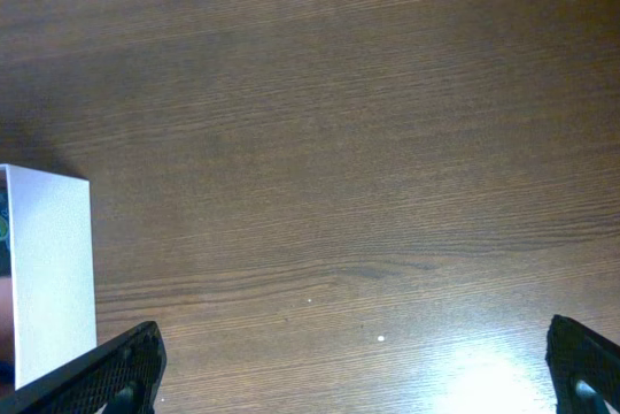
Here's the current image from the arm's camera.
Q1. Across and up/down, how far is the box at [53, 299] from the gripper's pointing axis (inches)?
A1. You'd move 9 in to the left and 5 in down.

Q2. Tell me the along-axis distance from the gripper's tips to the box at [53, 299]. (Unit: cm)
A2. I'd say 17 cm.

